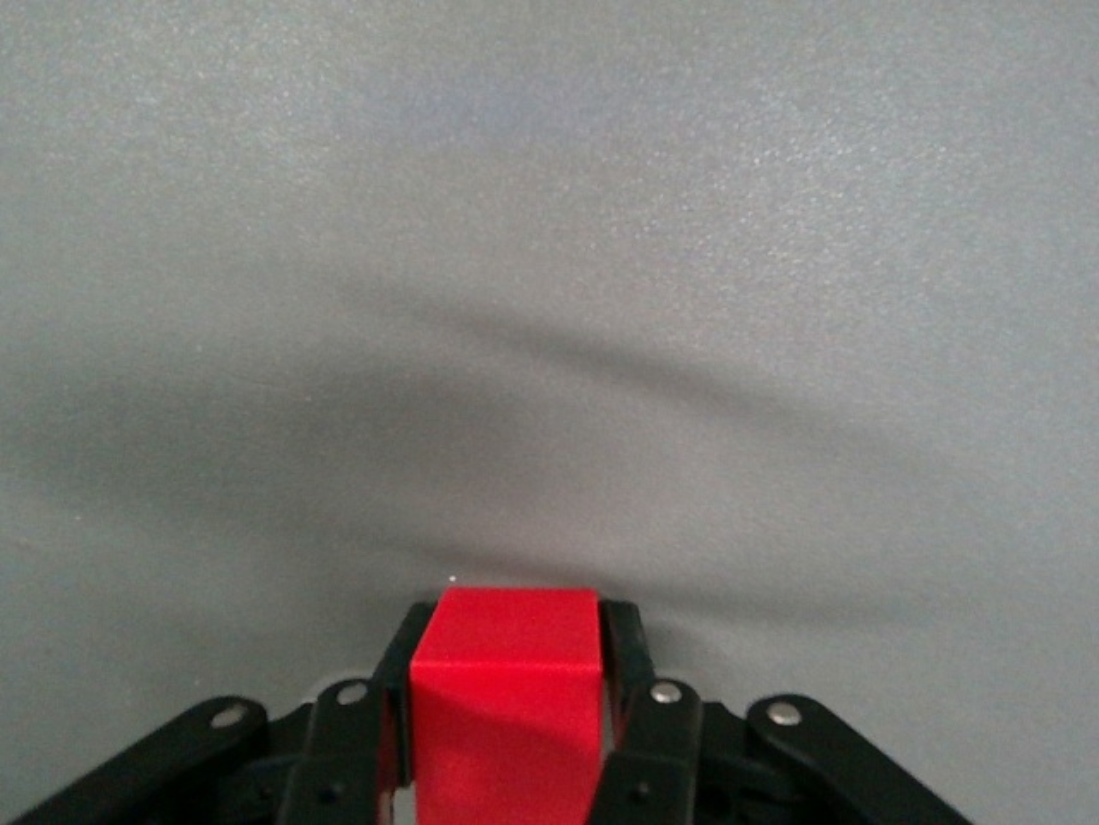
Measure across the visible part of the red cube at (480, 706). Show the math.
Physical size ≈ 3.5 cm
Edges: (412, 706), (600, 706)
Apparent size = 600 − 412 = 188 px
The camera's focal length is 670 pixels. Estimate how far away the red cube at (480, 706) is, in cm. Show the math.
Depth = focal length × physical size / apparent size = 670 × 3.5 / 188 = 12.5 cm
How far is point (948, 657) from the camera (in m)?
0.159
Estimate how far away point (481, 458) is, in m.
0.153
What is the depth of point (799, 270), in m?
0.148
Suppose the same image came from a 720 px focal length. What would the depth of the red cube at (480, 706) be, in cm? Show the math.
Depth = focal length × physical size / apparent size = 720 × 3.5 / 188 = 13.4 cm
